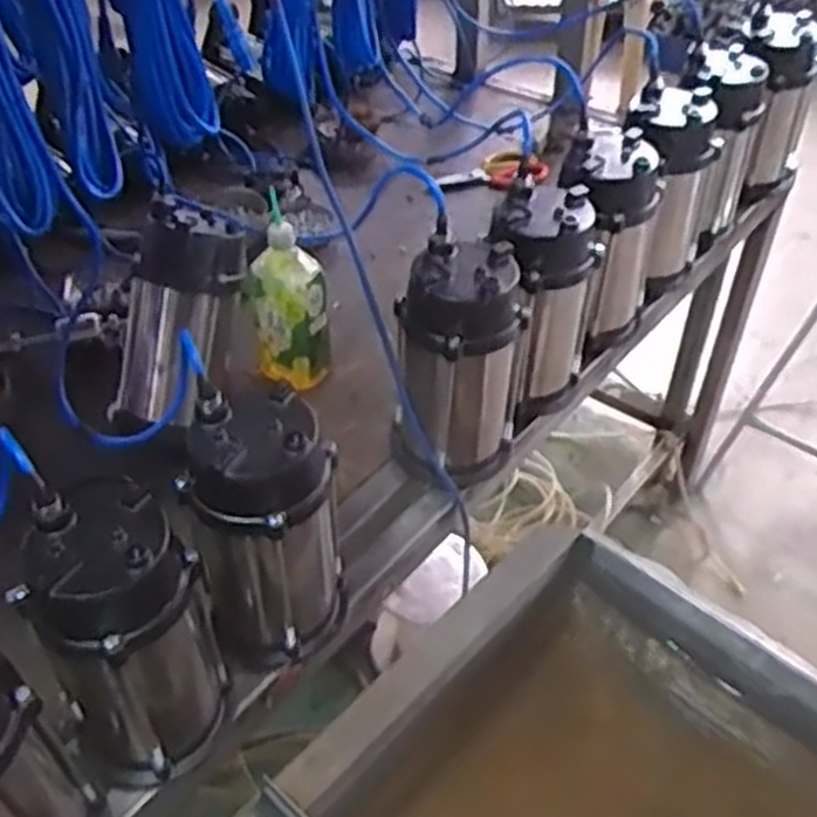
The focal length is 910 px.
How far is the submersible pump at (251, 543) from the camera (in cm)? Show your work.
Edges: (249, 393), (271, 668)
Physical size ≈ 25.3 cm
Apparent size = √((271 − 249)² + (668 − 393)²) = 276 px
Depth = focal length × physical size / apparent size = 910 × 25.3 / 276 = 83.4 cm
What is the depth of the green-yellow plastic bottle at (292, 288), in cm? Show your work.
Edges: (269, 188), (309, 390)
Physical size ≈ 26.0 cm
Apparent size = √((309 − 269)² + (390 − 188)²) = 206 px
Depth = focal length × physical size / apparent size = 910 × 26.0 / 206 = 114.9 cm
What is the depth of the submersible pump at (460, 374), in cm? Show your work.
Edges: (502, 242), (463, 485)
Physical size ≈ 27.5 cm
Apparent size = √((502 − 463)² + (485 − 242)²) = 246 px
Depth = focal length × physical size / apparent size = 910 × 27.5 / 246 = 101.7 cm
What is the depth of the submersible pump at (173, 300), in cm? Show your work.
Edges: (184, 198), (128, 433)
Physical size ≈ 27.6 cm
Apparent size = √((184 − 128)² + (433 − 198)²) = 242 px
Depth = focal length × physical size / apparent size = 910 × 27.6 / 242 = 103.8 cm
